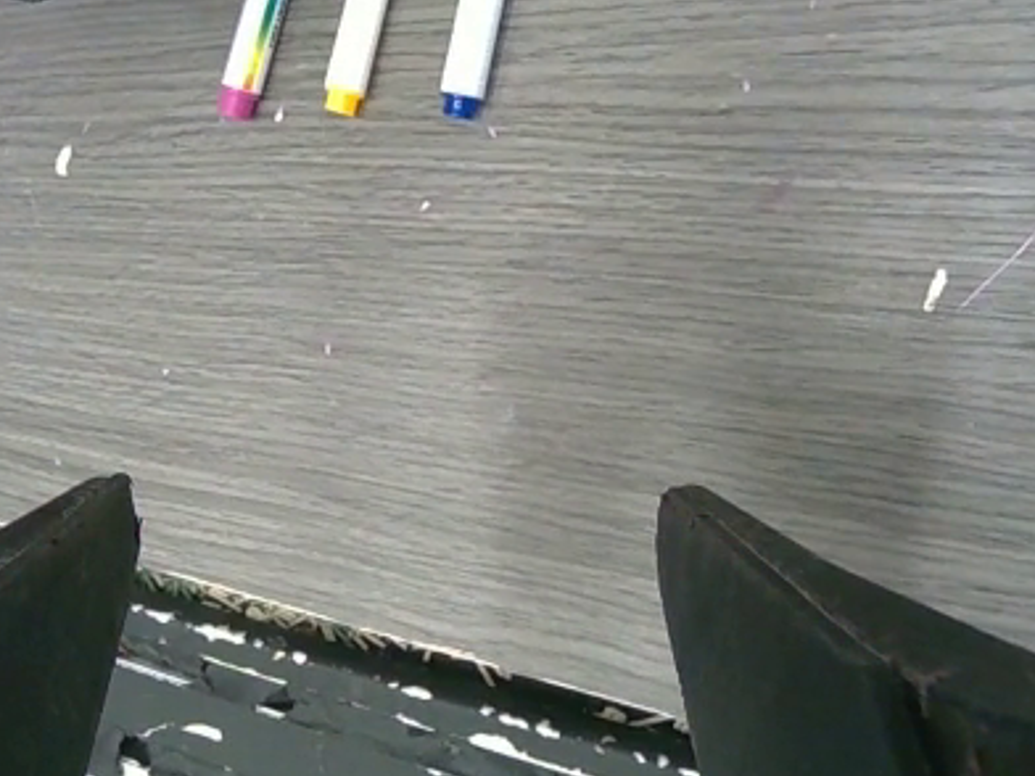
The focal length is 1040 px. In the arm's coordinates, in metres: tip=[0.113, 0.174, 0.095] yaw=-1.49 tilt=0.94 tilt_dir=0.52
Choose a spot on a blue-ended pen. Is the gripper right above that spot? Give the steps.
Blue-ended pen: at (466, 80)
Where the gripper would land: (609, 442)
Error right in the picture ≈ -0.030 m
Error up in the picture ≈ 0.081 m
Picture right, in the arm's axes = (cos(yaw), sin(yaw)) = (cos(-1.49), sin(-1.49)) = (0.081, -0.997)
Picture up, in the arm's axes = (-sin(yaw), cos(yaw)) = (0.997, 0.081)
Move = error right · picture right + error up · picture up = -0.030 · (0.081, -0.997) + 0.081 · (0.997, 0.081) = (0.078, 0.036) m
Goal = tip + move = (0.113, 0.174) + (0.078, 0.036) = (0.191, 0.210) m
Length of the move = √(0.078² + 0.036²) = 0.086 m
Lined up (within 0.02 m)? 0.086 ≥ 0.02, so no
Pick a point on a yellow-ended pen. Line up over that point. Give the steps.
Yellow-ended pen: at (344, 77)
Where the gripper would land: (609, 442)
Error right in the picture ≈ -0.062 m
Error up in the picture ≈ 0.085 m
Picture right, in the arm's axes = (cos(yaw), sin(yaw)) = (cos(-1.49), sin(-1.49)) = (0.081, -0.997)
Picture up, in the arm's axes = (-sin(yaw), cos(yaw)) = (0.997, 0.081)
Move = error right · picture right + error up · picture up = -0.062 · (0.081, -0.997) + 0.085 · (0.997, 0.081) = (0.080, 0.069) m
Goal = tip + move = (0.113, 0.174) + (0.080, 0.069) = (0.193, 0.243) m
Length of the move = √(0.080² + 0.069²) = 0.106 m
Already lined up (within 0.02 m)? 0.106 ≥ 0.02, so no
